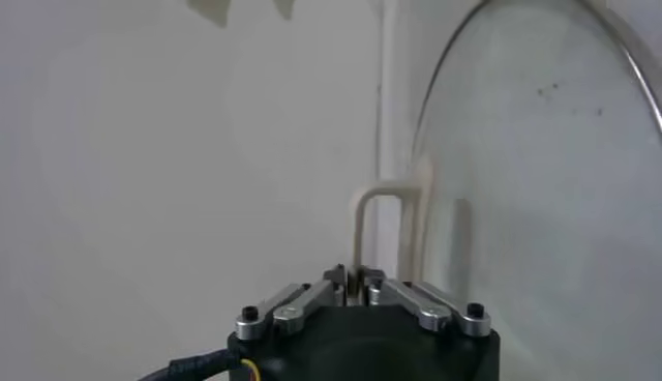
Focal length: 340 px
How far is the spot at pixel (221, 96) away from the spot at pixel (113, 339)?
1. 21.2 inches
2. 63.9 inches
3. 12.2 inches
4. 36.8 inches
1.
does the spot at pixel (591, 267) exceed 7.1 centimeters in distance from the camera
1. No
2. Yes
2.
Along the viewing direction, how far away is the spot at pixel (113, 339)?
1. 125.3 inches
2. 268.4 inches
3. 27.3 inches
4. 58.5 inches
3.
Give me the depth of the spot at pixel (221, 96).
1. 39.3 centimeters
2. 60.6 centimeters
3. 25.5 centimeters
2.
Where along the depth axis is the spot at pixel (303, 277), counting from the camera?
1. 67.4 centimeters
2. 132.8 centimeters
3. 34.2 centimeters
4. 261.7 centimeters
1.
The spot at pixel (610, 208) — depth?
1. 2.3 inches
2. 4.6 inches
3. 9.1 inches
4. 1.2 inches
2.
